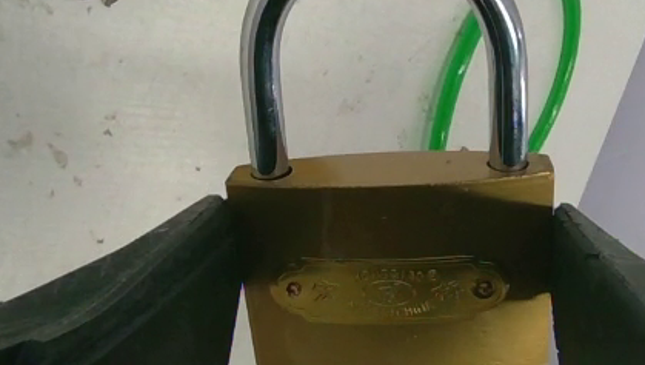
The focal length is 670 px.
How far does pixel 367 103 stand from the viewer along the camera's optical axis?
39.1 centimetres

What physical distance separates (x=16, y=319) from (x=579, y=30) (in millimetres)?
525

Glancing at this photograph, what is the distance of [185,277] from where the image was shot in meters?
0.112

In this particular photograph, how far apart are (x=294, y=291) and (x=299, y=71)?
214mm

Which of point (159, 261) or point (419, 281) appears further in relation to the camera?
point (419, 281)

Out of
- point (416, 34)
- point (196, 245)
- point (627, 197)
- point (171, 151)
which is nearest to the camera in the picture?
point (196, 245)

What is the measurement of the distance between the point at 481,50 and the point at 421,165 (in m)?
0.334

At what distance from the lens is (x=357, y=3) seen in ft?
1.153

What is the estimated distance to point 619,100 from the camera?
29.12 inches

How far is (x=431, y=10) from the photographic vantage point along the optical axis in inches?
15.58

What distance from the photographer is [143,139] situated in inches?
11.73

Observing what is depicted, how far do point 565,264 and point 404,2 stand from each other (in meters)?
0.284

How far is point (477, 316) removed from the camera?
142 millimetres

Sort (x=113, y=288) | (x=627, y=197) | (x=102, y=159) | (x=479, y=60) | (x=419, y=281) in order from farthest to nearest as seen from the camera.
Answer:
(x=627, y=197)
(x=479, y=60)
(x=102, y=159)
(x=419, y=281)
(x=113, y=288)

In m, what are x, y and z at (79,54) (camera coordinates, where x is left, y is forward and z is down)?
(0.090, 0.262, -0.049)

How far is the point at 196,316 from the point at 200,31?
0.199 metres

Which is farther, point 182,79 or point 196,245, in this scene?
point 182,79

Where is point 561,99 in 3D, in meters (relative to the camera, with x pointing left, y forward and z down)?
(-0.207, 0.554, -0.072)

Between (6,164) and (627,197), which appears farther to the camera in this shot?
(627,197)

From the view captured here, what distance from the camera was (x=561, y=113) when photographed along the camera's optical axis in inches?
23.21

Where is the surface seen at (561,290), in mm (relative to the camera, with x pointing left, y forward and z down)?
(-45, 123, 21)

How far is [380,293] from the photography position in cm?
14.2

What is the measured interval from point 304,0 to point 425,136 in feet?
0.513
